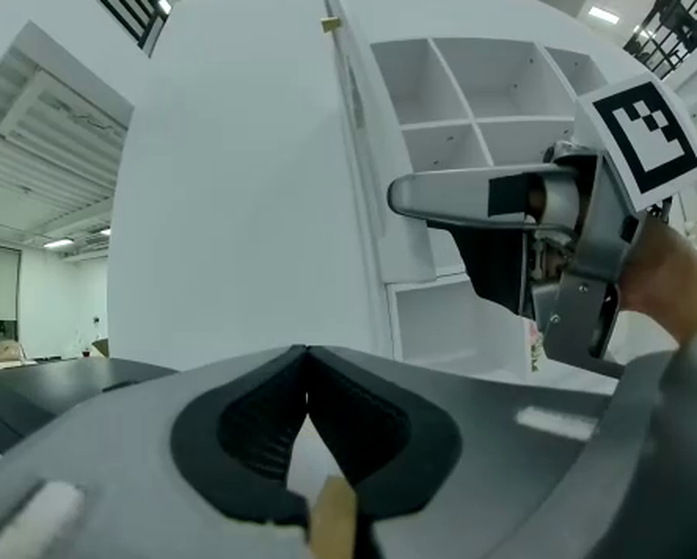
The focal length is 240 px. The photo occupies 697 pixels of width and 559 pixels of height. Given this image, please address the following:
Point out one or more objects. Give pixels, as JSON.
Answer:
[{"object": "door", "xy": [380, 168]}]

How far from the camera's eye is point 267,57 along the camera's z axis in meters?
0.725

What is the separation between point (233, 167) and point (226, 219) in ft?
0.662

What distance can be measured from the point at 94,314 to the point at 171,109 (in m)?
5.221

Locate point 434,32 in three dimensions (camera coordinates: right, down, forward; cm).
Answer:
(45.2, -105.3, 70.4)

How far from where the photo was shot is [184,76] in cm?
74.4

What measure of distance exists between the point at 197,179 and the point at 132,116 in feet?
2.522

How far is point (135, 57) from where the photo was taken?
629 mm

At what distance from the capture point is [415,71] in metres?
0.573

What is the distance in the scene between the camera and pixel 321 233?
706 millimetres

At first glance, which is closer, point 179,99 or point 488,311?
point 488,311

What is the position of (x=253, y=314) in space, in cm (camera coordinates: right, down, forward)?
(-29.3, 11.9, 71.0)

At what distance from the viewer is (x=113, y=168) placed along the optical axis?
140.3 centimetres

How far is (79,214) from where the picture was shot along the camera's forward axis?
189.7 centimetres

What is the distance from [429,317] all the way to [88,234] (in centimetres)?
479.5

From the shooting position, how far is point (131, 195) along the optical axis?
29.16 inches

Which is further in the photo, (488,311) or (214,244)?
(214,244)

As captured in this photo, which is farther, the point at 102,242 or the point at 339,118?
the point at 102,242
